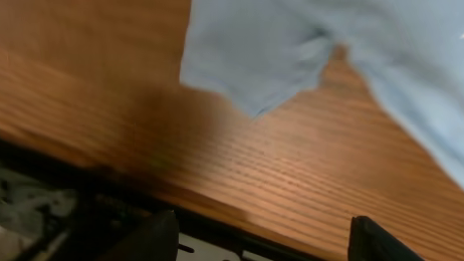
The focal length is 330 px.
Operator: What distance lies between the blue fabric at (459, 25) and the tips of the gripper? Answer in cm. Round it. Tell me briefly.
Robot: 17 centimeters.
